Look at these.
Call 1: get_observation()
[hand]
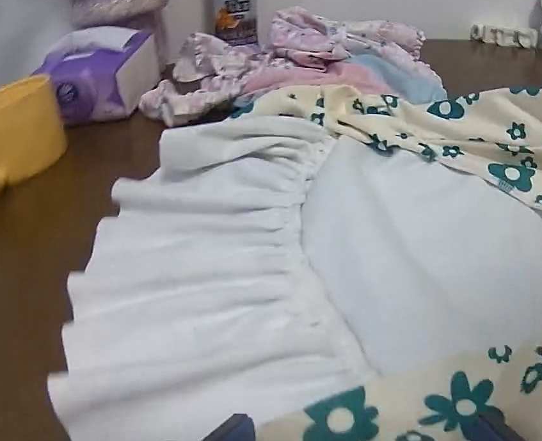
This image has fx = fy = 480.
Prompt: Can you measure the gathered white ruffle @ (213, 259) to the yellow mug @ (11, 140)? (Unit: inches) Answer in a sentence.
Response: A straight line from the gathered white ruffle @ (213, 259) to the yellow mug @ (11, 140) would be 10.5 inches long.

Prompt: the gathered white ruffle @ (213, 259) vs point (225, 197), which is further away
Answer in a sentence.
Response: Seen from the camera, of the gathered white ruffle @ (213, 259) and point (225, 197) the further one is point (225, 197).

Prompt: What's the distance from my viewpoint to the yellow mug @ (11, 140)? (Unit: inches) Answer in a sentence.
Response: The range from the camera to the yellow mug @ (11, 140) is 15.1 inches.

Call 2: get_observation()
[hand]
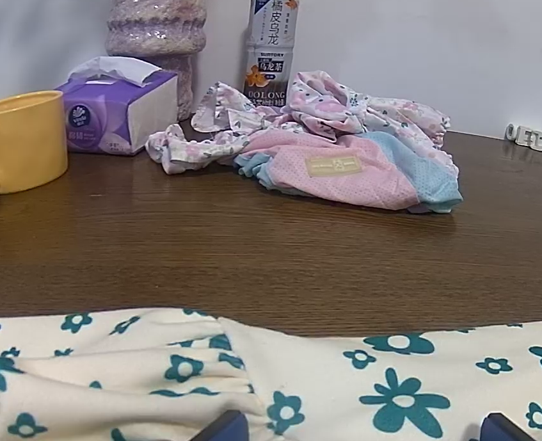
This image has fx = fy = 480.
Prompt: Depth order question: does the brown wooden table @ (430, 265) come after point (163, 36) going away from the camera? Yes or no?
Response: no

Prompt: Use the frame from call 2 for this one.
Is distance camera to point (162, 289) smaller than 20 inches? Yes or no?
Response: yes

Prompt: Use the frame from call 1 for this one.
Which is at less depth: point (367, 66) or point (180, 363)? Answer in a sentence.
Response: When point (367, 66) and point (180, 363) are compared by distance to the camera, the closer is point (180, 363).

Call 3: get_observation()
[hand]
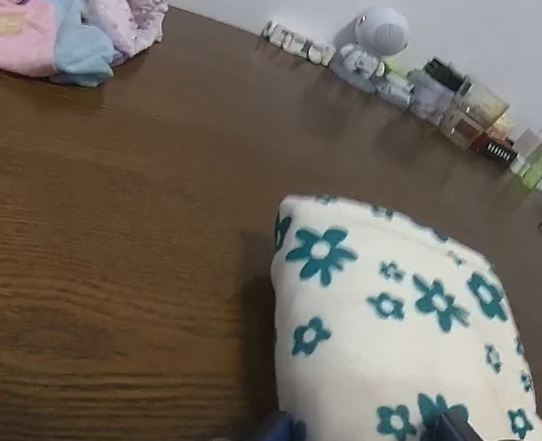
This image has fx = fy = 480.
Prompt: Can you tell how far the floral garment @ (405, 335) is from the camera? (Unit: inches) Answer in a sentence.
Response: Along the camera's viewing axis, the floral garment @ (405, 335) is 6.6 inches out.

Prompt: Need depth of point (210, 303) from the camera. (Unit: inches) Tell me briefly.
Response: Looking through the camera, point (210, 303) is about 8.6 inches away.

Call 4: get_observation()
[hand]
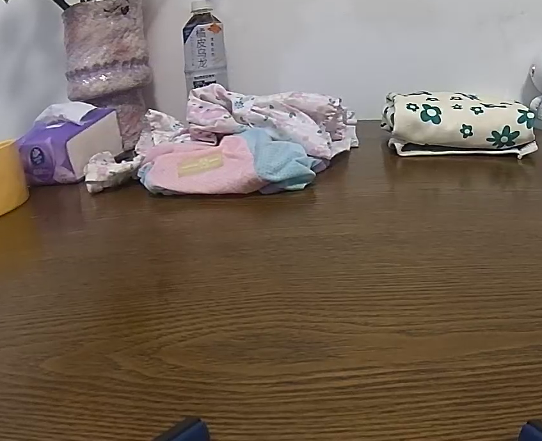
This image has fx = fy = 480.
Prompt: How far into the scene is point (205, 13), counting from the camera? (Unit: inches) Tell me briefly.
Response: Point (205, 13) sits 26.4 inches from the camera.

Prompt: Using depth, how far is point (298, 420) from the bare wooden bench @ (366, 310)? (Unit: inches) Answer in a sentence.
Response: The bare wooden bench @ (366, 310) lies at a distance from point (298, 420) of about 3.2 inches.

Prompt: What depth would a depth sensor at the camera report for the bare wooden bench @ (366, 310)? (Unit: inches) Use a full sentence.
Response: The distance from the camera to the bare wooden bench @ (366, 310) comes out to 9.1 inches.

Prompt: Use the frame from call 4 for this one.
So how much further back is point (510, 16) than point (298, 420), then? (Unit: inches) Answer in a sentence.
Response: Point (510, 16) is more remote from the camera than point (298, 420) by 18.8 inches.

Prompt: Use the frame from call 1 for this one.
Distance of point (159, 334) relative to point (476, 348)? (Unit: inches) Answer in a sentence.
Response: A straight line from point (476, 348) to point (159, 334) would be 5.6 inches long.

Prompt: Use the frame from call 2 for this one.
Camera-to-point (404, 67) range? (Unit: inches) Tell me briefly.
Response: Point (404, 67) is at a depth of 26.2 inches.

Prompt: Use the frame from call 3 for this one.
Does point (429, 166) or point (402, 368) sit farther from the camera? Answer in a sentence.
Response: Between point (402, 368) and point (429, 166), the one that lies farther from the camera is point (429, 166).

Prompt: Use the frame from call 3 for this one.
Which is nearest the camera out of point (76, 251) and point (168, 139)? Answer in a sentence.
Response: Of point (76, 251) and point (168, 139), the camera is closer to point (76, 251).

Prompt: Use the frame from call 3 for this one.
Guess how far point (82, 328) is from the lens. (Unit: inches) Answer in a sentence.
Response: From where the picture was taken, point (82, 328) is about 7.0 inches away.

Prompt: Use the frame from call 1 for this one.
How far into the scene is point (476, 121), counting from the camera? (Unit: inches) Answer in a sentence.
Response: From where the picture was taken, point (476, 121) is about 12.3 inches away.

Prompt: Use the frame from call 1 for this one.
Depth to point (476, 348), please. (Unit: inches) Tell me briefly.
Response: Looking through the camera, point (476, 348) is about 7.4 inches away.

